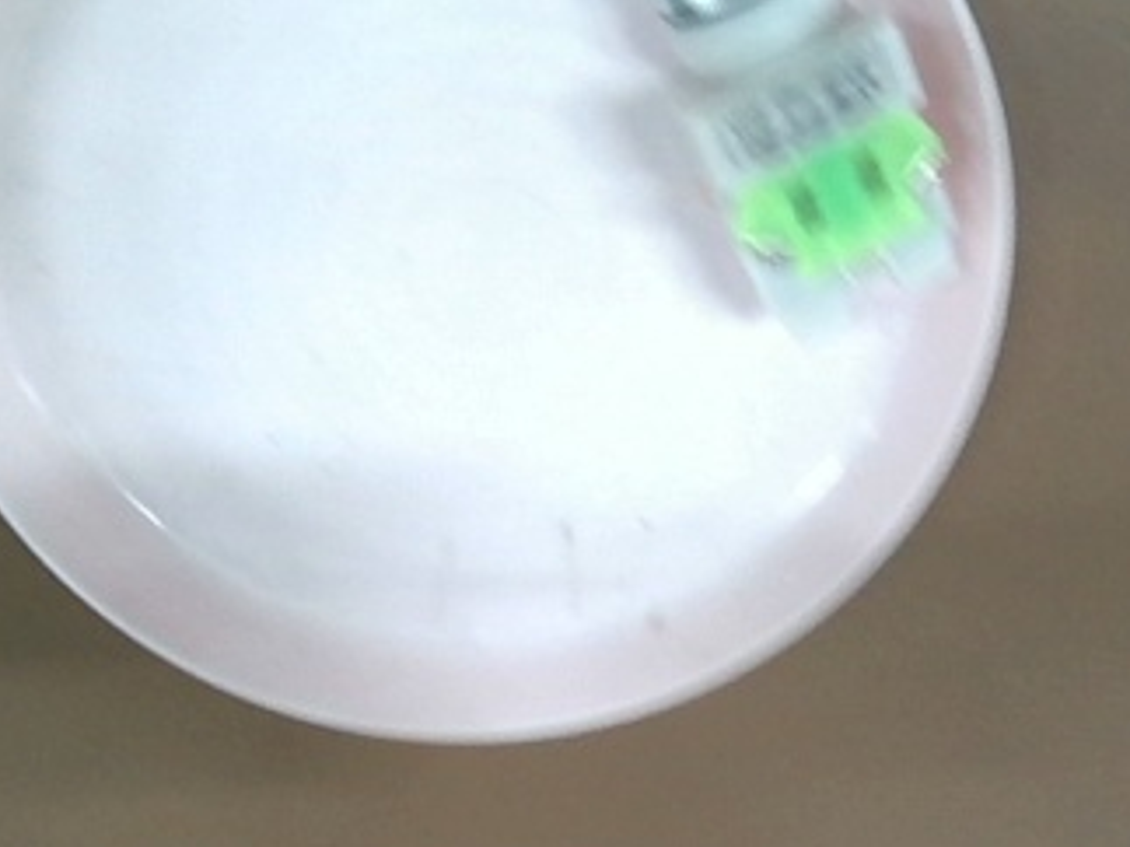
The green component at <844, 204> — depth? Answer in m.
Its depth is about 0.225 m.
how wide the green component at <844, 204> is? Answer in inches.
That'd be about 0.8 in.
